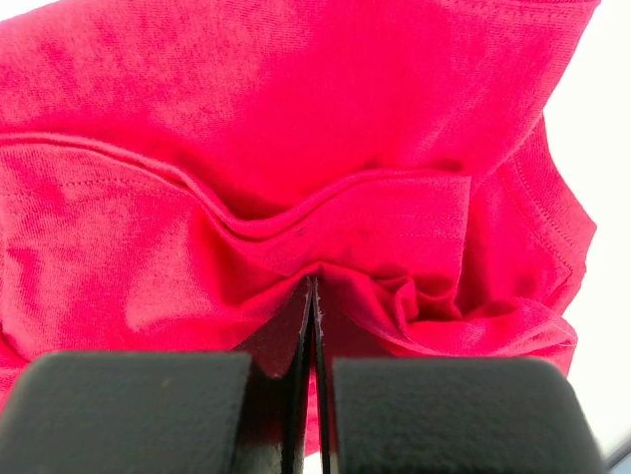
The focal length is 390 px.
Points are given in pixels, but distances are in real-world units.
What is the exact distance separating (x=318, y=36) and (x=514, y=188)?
0.087 metres

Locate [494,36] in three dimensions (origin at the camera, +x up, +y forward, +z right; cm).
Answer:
(6.2, 11.9, 5.5)

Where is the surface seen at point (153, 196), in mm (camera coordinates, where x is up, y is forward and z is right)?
(14, 131, -54)

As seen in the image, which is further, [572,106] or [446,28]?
[572,106]

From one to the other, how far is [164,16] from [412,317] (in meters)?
0.127

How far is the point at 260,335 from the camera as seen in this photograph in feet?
0.294

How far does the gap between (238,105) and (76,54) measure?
0.049 meters

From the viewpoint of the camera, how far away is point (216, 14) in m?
0.114

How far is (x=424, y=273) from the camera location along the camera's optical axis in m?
0.141

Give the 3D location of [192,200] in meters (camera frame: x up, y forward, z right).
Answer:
(0.012, 0.131, -0.041)

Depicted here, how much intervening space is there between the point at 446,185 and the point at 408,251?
0.026m

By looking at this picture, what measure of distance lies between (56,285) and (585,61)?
215 millimetres

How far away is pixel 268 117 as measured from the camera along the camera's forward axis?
0.413 ft

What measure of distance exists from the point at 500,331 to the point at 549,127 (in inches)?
3.37

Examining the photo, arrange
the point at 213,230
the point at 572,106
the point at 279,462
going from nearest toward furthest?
the point at 279,462, the point at 213,230, the point at 572,106

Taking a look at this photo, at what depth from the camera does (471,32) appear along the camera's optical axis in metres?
0.119

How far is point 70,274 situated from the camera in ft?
0.442

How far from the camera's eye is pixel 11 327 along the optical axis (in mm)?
138

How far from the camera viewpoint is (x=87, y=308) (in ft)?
0.455

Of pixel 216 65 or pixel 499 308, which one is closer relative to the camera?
pixel 216 65

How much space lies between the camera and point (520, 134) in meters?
0.128

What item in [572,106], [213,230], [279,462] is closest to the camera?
[279,462]

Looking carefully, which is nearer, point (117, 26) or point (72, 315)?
point (117, 26)
